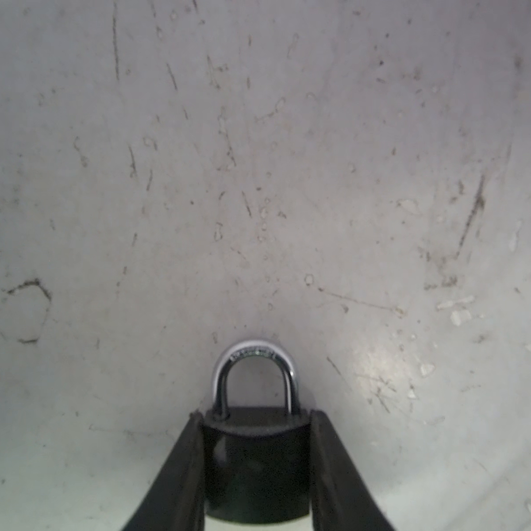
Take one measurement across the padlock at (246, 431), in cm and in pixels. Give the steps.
Physical size: about 3.1 cm
Opposite edges: (203, 431), (309, 431)
Size in the image = 309 - 203 = 106 px
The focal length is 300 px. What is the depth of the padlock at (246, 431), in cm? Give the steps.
Distance = focal length * physical size / size in the image = 300 * 3.1 / 106 = 8.8 cm
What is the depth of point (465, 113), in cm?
8.7
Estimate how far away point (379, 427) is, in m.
0.097
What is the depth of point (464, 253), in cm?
9.1
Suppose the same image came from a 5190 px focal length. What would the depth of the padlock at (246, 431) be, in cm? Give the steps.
Distance = focal length * physical size / size in the image = 5190 * 3.1 / 106 = 151.8 cm
